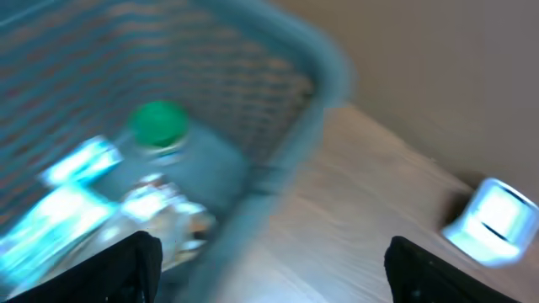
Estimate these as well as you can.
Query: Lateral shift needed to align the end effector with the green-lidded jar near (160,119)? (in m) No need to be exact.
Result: Left by 0.15 meters.
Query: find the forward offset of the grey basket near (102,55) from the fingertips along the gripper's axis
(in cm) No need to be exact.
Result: 28 centimeters.
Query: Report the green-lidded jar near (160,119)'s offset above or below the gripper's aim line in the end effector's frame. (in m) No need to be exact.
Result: Down by 0.05 meters.
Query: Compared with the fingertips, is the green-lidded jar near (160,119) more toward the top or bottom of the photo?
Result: Top.
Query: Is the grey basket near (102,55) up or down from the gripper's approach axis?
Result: Up.
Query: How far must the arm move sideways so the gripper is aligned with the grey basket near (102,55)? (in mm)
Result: Left by 209 millimeters.
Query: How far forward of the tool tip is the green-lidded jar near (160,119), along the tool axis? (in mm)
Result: 287 millimeters.
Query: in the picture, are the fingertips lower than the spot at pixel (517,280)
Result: No.
